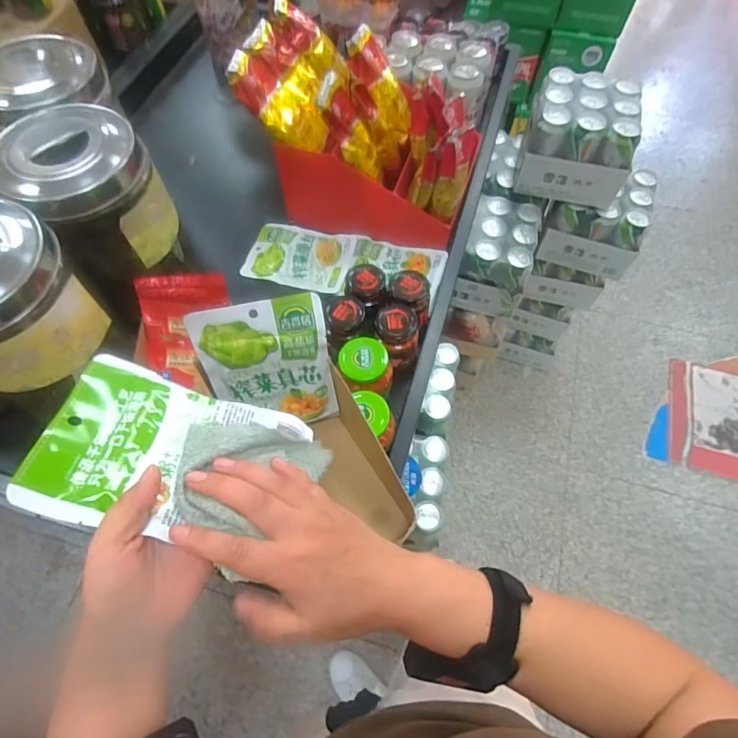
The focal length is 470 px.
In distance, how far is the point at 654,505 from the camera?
1.336m

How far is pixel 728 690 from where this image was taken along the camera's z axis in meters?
0.297

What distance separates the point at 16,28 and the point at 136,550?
1.069 m

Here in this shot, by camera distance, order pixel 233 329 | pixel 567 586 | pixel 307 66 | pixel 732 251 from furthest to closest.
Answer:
pixel 732 251, pixel 567 586, pixel 307 66, pixel 233 329

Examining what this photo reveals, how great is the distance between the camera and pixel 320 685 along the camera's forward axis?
1.139 meters

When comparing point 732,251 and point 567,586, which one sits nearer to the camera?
point 567,586

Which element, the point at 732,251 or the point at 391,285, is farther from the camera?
the point at 732,251

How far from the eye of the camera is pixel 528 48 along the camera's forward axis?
1.465 meters

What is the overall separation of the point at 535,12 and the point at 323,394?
4.845 feet

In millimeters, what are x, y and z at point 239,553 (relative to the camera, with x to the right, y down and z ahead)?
(-85, 121, 306)

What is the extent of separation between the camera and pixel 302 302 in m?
0.459

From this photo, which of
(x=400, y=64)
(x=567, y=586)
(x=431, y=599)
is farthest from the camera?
(x=567, y=586)

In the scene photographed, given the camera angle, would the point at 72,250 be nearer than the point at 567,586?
Yes

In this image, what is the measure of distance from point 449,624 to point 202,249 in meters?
0.754

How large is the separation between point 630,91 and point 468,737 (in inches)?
41.85

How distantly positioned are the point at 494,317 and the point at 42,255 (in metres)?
0.855

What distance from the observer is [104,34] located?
39.18 inches

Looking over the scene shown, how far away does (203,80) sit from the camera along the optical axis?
3.318ft

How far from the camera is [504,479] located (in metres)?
1.380

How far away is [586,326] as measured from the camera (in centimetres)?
158.6

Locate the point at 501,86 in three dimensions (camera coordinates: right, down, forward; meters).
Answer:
(0.266, -0.568, 0.944)

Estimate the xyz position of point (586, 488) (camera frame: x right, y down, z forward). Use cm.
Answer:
(63.1, 34.8, 136.3)

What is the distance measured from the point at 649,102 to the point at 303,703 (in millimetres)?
2507
